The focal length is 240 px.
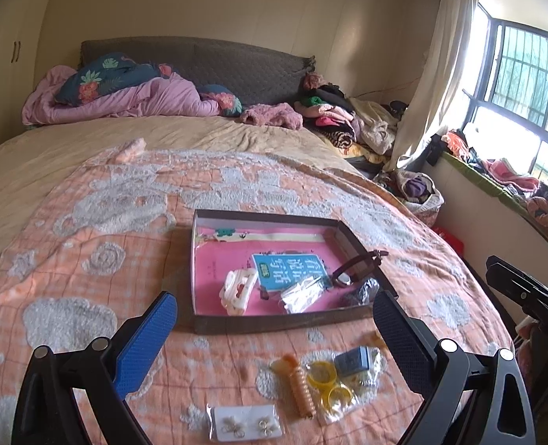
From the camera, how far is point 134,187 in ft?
1.607

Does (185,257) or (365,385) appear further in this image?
(185,257)

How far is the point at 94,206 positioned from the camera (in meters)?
0.402

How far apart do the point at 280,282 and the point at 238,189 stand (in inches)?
12.21

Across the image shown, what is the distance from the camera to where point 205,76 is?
1685mm

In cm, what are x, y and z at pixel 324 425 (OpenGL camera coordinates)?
(5.5, -21.9, -18.9)

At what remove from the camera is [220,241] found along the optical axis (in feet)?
1.355

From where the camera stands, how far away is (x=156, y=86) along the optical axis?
115.6 cm

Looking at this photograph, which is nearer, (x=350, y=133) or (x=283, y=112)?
(x=283, y=112)

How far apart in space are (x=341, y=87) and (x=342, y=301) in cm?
246.0

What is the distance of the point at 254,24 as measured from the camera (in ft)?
5.472

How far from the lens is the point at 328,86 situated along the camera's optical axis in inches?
73.42

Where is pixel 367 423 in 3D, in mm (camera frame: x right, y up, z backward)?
(110, -234, -193)

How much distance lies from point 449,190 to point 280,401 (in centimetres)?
202.9

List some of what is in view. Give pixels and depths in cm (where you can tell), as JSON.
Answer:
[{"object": "clear plastic packet", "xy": [302, 298]}, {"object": "brown-strapped wristwatch", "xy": [356, 267]}, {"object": "small blue box", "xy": [352, 361], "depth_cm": 24.1}, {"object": "orange-and-white patterned quilt", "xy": [77, 261], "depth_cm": 28.0}, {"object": "orange spiral hair tie", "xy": [301, 390]}]

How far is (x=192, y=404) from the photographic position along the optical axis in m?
0.182

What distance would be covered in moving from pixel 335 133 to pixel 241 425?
5.821ft
